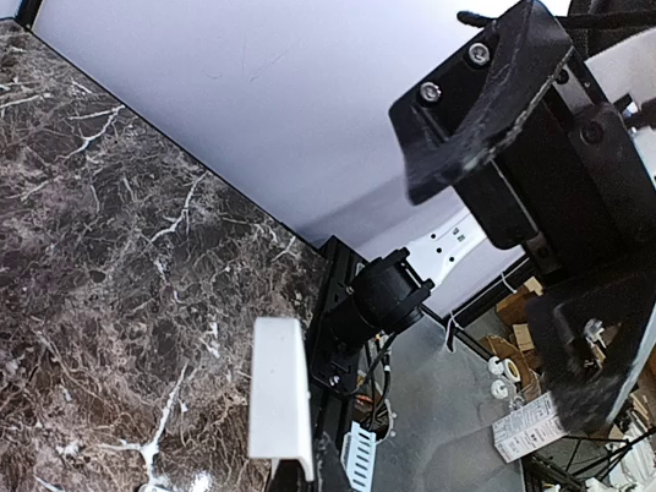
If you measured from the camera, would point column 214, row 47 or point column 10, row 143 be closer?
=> That would be point column 10, row 143.
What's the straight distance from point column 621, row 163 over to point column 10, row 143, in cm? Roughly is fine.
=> Straight line: 54 centimeters.
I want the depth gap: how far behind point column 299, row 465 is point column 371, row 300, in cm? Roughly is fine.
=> Something like 40 centimeters.
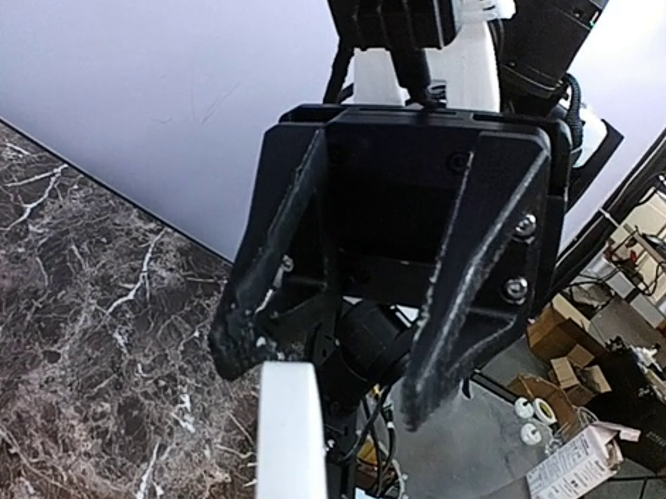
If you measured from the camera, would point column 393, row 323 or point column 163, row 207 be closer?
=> That would be point column 393, row 323.
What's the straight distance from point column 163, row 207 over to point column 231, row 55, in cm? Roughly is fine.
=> Straight line: 25 centimeters.
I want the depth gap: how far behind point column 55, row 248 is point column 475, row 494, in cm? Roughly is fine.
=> Something like 9 centimeters.
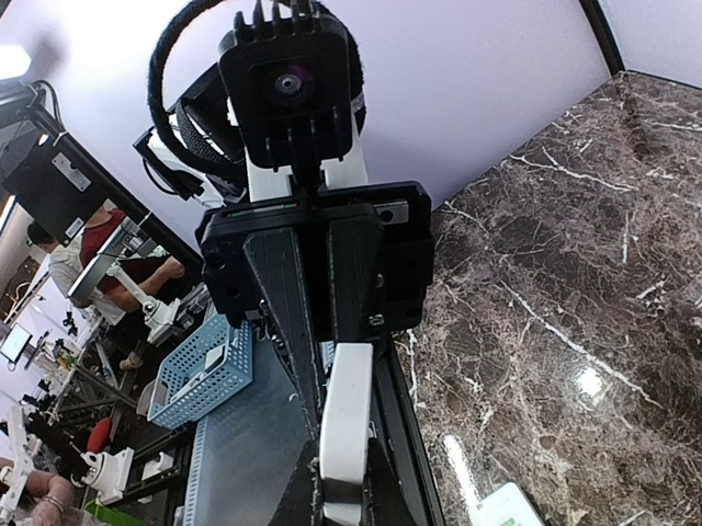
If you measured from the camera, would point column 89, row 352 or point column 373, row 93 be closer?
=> That would be point column 373, row 93.
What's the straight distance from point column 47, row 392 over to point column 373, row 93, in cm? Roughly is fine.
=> Straight line: 341 centimeters.
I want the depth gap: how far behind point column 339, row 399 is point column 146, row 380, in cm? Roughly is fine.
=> Something like 315 centimeters.
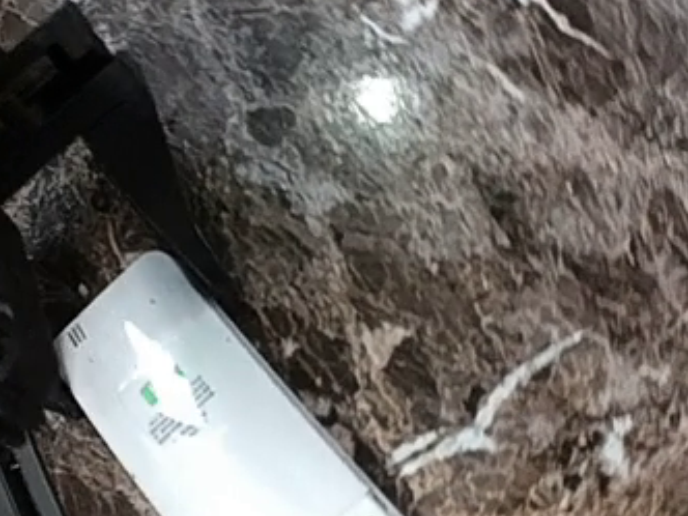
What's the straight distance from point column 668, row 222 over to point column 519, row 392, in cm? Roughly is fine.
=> Straight line: 7 centimeters.
